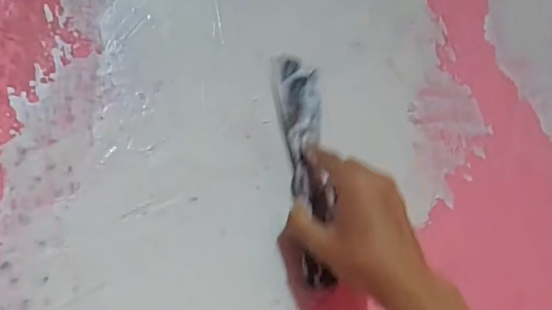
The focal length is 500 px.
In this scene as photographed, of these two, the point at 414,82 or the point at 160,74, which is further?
the point at 414,82

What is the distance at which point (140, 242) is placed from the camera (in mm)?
359

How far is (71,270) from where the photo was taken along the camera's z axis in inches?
13.08

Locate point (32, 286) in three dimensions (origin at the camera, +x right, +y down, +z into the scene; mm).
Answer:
(-154, 84, 317)

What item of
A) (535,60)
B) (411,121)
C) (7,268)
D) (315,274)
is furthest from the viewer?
(535,60)

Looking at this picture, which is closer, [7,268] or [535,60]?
[7,268]

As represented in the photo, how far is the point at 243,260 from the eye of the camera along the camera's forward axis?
38.8 cm

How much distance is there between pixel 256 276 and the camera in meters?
0.391

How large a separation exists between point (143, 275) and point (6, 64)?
173 mm

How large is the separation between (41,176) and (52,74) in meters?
0.073

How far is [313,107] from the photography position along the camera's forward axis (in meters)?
0.453

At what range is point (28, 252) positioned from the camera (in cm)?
32.1

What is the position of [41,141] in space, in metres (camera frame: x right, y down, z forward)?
(-0.159, -0.009, 0.340)

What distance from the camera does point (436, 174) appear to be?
52.4 centimetres

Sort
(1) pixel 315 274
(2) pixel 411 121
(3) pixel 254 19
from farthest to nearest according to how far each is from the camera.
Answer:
1. (2) pixel 411 121
2. (3) pixel 254 19
3. (1) pixel 315 274

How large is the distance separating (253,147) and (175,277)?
122 mm

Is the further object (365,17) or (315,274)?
(365,17)

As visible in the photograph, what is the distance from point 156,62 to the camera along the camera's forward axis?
15.52 inches

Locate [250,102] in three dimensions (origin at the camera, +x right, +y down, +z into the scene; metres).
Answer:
(-0.022, -0.044, 0.425)

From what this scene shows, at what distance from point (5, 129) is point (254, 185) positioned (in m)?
0.185

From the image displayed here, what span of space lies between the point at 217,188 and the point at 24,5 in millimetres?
191

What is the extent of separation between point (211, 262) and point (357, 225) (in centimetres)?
11.4

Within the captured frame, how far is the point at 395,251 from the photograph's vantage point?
0.339 meters
